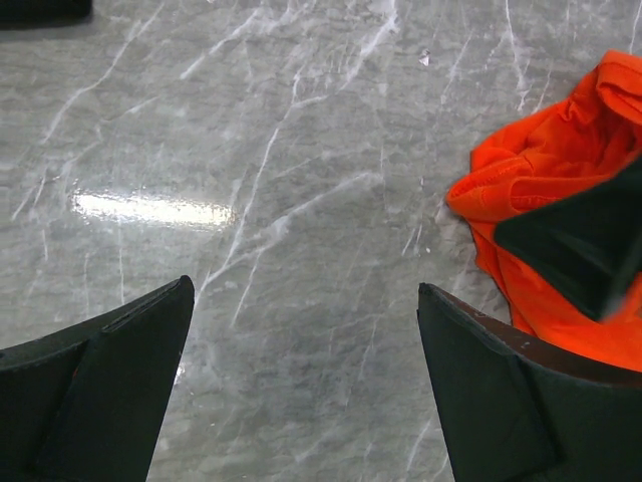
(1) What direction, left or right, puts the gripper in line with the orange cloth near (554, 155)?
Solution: Looks like right.
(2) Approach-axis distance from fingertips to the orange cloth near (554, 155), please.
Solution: Around 0.173m to go.
